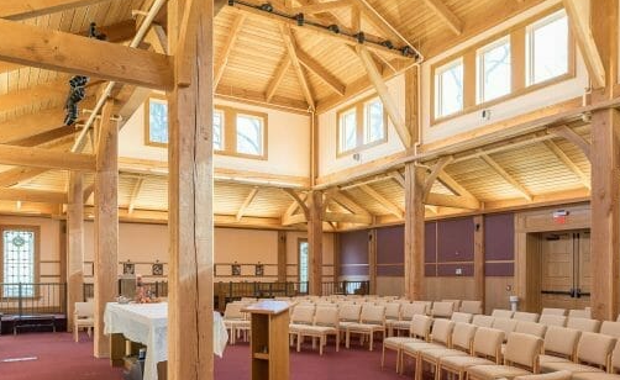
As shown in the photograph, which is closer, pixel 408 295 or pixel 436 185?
pixel 408 295

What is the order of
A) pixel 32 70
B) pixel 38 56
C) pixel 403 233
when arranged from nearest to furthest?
pixel 38 56 → pixel 32 70 → pixel 403 233

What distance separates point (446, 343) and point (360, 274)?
1160cm

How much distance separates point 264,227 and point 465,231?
6.74 meters

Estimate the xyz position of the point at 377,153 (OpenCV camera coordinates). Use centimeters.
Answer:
(161, -88, 1344)

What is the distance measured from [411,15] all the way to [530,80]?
3.12 meters

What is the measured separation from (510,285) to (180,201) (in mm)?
10742

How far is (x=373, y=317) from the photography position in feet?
33.9

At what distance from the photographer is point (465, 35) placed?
11.1m

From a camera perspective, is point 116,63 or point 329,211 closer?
point 116,63

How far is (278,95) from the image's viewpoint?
15.3 metres

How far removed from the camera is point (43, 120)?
10.2m

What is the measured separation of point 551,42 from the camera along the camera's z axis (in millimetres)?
9590

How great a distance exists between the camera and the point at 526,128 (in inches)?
375

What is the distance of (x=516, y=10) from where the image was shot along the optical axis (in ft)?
33.0

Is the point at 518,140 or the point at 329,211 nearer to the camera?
the point at 518,140

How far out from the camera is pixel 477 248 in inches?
573

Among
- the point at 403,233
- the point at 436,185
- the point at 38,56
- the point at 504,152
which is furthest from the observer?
the point at 403,233

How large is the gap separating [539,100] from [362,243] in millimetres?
10213

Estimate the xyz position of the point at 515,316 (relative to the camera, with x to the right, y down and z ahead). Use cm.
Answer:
(314, 194, 874)

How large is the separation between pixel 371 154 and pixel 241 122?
143 inches

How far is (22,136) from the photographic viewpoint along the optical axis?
1010 centimetres

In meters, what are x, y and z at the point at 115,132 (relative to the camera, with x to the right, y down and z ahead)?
(-3.23, -0.95, 8.99)
